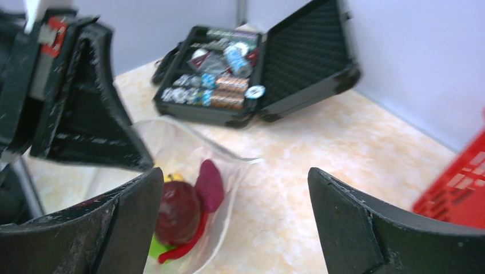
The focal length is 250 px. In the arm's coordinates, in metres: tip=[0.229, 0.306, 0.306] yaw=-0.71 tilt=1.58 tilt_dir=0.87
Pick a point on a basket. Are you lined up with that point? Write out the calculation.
Basket: pixel (450, 202)
Where the gripper would land if it went straight down: below the picture
Gap right in the picture ≈ 0.289 m
Gap up in the picture ≈ 0.066 m
Picture right, in the arm's axes = (cos(yaw), sin(yaw)) = (cos(-0.71), sin(-0.71)) = (0.758, -0.652)
Picture up, in the arm's axes = (-sin(yaw), cos(yaw)) = (0.652, 0.758)
Move = gap right × picture right + gap up × picture up = 0.289 × (0.758, -0.652) + 0.066 × (0.652, 0.758) = (0.262, -0.138) m
Goal = tip + move = (0.229, 0.306) + (0.262, -0.138) = (0.491, 0.168) m
Length of the move = √(0.262² + (-0.138)²) = 0.296 m
Lined up (within 0.02 m)? 0.296 ≥ 0.02, so no
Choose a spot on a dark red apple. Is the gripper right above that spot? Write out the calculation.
Dark red apple: pixel (181, 208)
Where the gripper would land if it went straight down: below the picture
Gap right in the picture ≈ -0.065 m
Gap up in the picture ≈ 0.056 m
Picture right, in the arm's axes = (cos(yaw), sin(yaw)) = (cos(-0.71), sin(-0.71)) = (0.758, -0.652)
Picture up, in the arm's axes = (-sin(yaw), cos(yaw)) = (0.652, 0.758)
Move = gap right × picture right + gap up × picture up = -0.065 × (0.758, -0.652) + 0.056 × (0.652, 0.758) = (-0.013, 0.085) m
Goal = tip + move = (0.229, 0.306) + (-0.013, 0.085) = (0.216, 0.391) m
Length of the move = √((-0.013)² + 0.085²) = 0.086 m
Lined up (within 0.02 m)? 0.086 ≥ 0.02, so no
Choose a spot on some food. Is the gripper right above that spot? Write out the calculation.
Food: pixel (209, 186)
Where the gripper would land if it went straight down: below the picture
Gap right in the picture ≈ -0.035 m
Gap up in the picture ≈ 0.108 m
Picture right, in the arm's axes = (cos(yaw), sin(yaw)) = (cos(-0.71), sin(-0.71)) = (0.758, -0.652)
Picture up, in the arm's axes = (-sin(yaw), cos(yaw)) = (0.652, 0.758)
Move = gap right × picture right + gap up × picture up = -0.035 × (0.758, -0.652) + 0.108 × (0.652, 0.758) = (0.044, 0.105) m
Goal = tip + move = (0.229, 0.306) + (0.044, 0.105) = (0.273, 0.411) m
Length of the move = √(0.044² + 0.105²) = 0.114 m
Lined up (within 0.02 m)? 0.114 ≥ 0.02, so no
